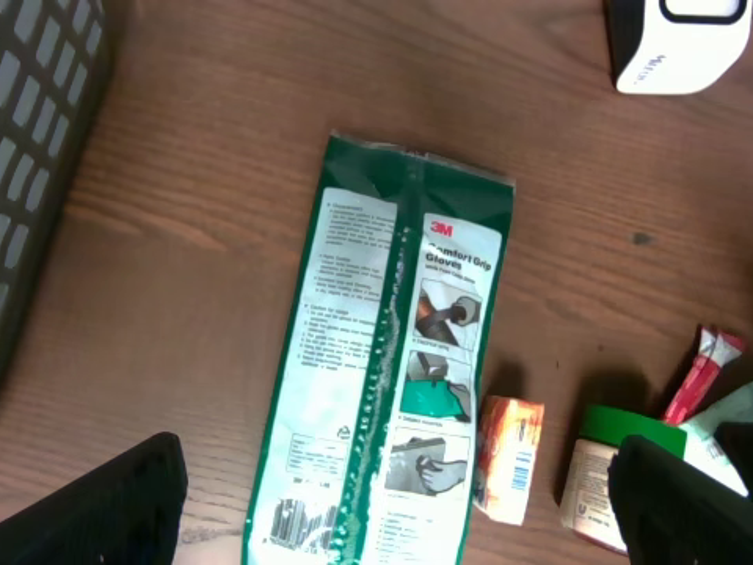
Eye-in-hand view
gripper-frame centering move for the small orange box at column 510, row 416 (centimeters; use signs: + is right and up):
[7, -15]
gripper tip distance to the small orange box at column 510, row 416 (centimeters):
24
